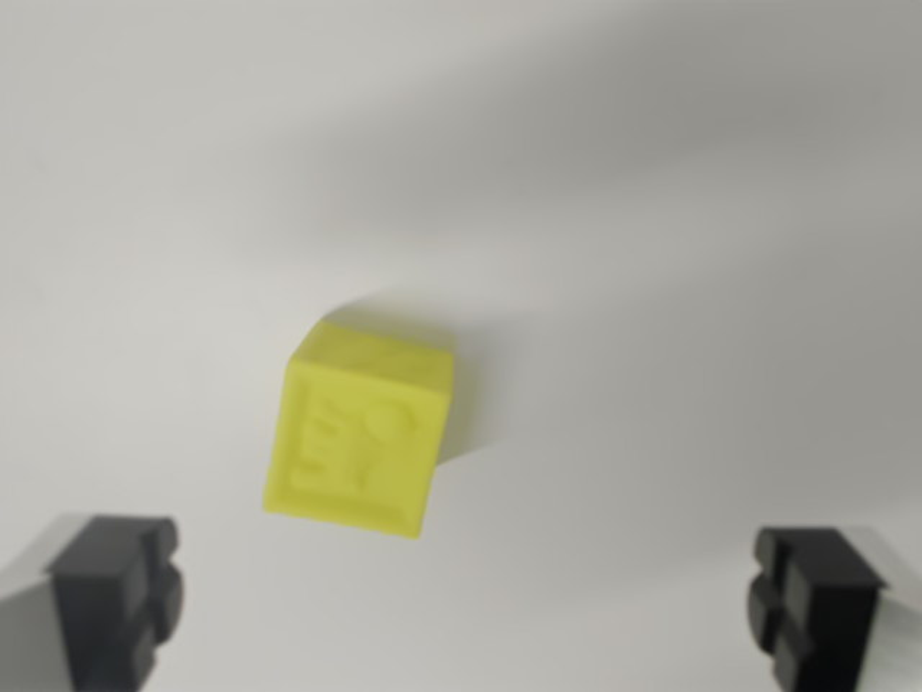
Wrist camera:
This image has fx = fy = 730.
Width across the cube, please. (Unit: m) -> roughly 0.053 meters
